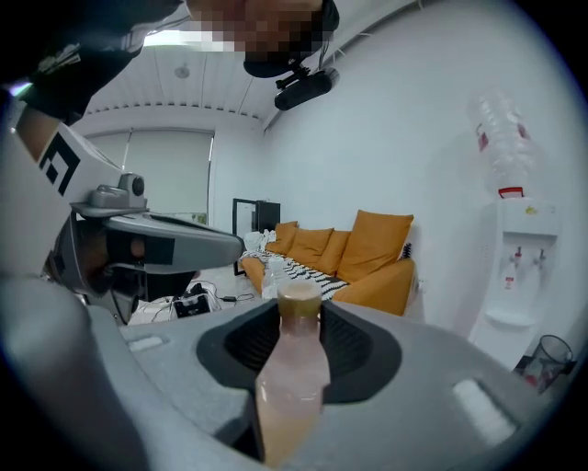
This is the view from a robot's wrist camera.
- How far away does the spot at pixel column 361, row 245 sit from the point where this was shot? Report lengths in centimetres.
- It's 88.6 centimetres away.
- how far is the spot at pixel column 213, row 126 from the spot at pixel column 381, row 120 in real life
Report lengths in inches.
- ~125.1 inches
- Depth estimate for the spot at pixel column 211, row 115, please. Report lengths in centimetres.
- It's 214.2 centimetres away.
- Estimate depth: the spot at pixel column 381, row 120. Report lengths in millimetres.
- It's roughly 840 millimetres from the lens.
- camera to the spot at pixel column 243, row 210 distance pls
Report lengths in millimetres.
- Close to 2030 millimetres.
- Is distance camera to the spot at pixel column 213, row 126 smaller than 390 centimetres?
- Yes.
